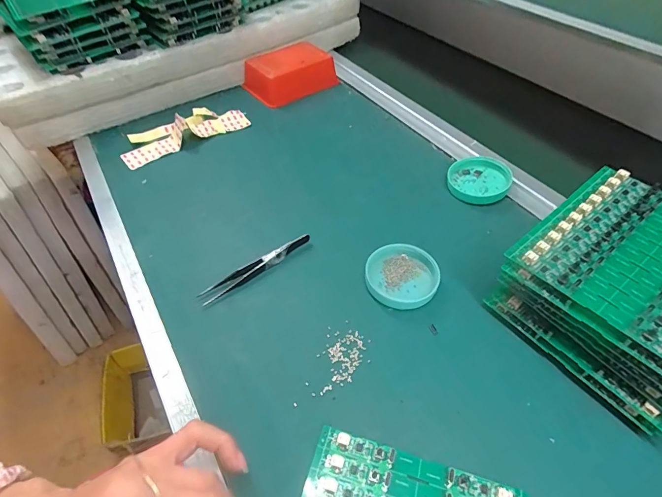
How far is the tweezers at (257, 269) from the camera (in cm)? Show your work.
Edges: (199, 296), (308, 235)
Physical size across the view ≈ 11.8 cm
Size in pixels = √((308 − 199)² + (296 − 235)²) = 125 px
Focal length ≈ 390 px
Depth = focal length × physical size ÷ size in pixels = 390 × 11.8 ÷ 125 = 36.8 cm
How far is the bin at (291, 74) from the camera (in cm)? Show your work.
Edges: (242, 87), (332, 56)
Physical size across the view ≈ 14.5 cm
Size in pixels = √((332 − 242)² + (87 − 56)²) = 95 px
Depth = focal length × physical size ÷ size in pixels = 390 × 14.5 ÷ 95 = 59.5 cm
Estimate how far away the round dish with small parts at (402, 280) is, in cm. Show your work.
Edges: (364, 275), (440, 275)
Physical size across the view ≈ 6.8 cm
Size in pixels = 440 − 364 = 76 px
Depth = focal length × physical size ÷ size in pixels = 390 × 6.8 ÷ 76 = 34.9 cm
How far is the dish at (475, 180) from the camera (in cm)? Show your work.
Edges: (446, 180), (513, 180)
Physical size across the view ≈ 7.5 cm
Size in pixels = 513 − 446 = 67 px
Depth = focal length × physical size ÷ size in pixels = 390 × 7.5 ÷ 67 = 43.7 cm
